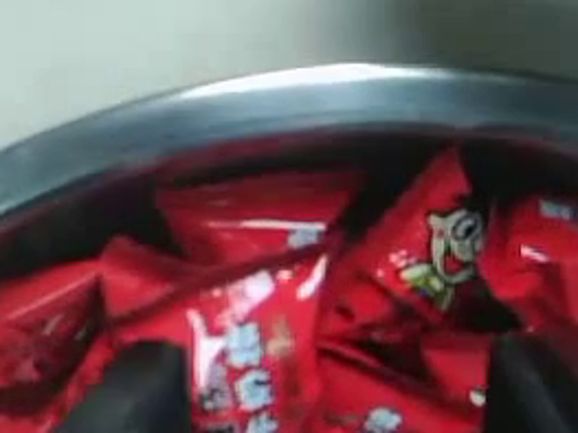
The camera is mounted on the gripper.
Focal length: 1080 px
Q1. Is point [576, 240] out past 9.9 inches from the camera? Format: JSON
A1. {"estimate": false}

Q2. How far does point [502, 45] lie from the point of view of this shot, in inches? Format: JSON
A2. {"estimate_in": 6.7}

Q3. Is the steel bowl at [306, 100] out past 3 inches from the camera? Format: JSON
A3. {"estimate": true}

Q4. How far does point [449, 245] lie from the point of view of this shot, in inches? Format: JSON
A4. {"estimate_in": 5.8}

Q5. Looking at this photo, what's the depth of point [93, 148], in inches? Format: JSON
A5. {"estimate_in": 5.3}

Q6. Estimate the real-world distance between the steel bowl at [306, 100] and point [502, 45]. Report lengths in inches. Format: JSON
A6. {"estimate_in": 2.0}

